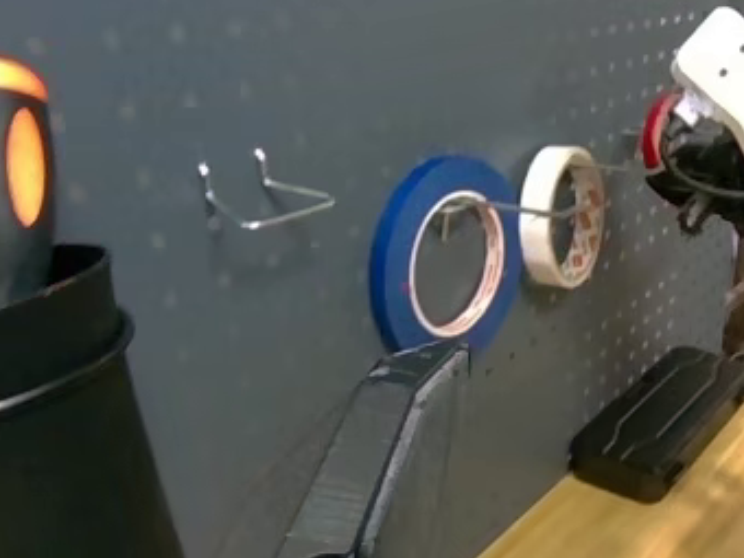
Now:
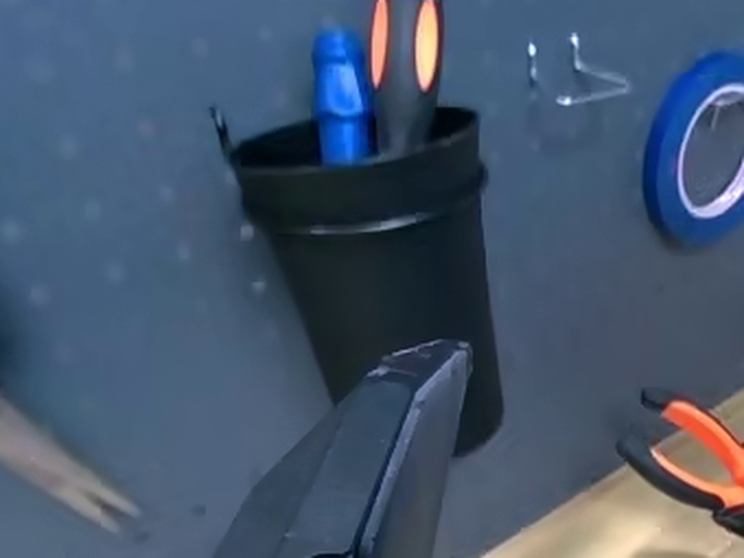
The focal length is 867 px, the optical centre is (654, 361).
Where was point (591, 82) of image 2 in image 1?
[287, 199]
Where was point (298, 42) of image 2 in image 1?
out of view
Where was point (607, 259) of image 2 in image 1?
[338, 399]
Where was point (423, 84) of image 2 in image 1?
[25, 218]
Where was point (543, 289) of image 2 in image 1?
[261, 447]
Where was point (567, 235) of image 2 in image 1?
[283, 378]
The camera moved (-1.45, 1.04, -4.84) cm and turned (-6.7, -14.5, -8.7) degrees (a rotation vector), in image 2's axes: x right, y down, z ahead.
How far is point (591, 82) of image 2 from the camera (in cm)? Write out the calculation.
In image 1: (287, 199)
Lens distortion: small
Corrected for the turn = (287, 199) rotated by (6.7, 14.5, 8.7) degrees = (552, 70)
Shift in x = 552 - 591 = -39 px
Pixels from centre = 552 - 654 = -102 px
Depth = (focal length × move right - pixels from centre × move ahead) / shift = (867 × (-1.45) - (-102) × (-4.84)) / (-39) = (-1257.15 - 493.68) / (-39) = -1750.83 / (-39) = 44.9 cm
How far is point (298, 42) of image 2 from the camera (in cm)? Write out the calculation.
In image 1: out of view, so can't triangulate
Estimated depth ≈ 32.7 cm
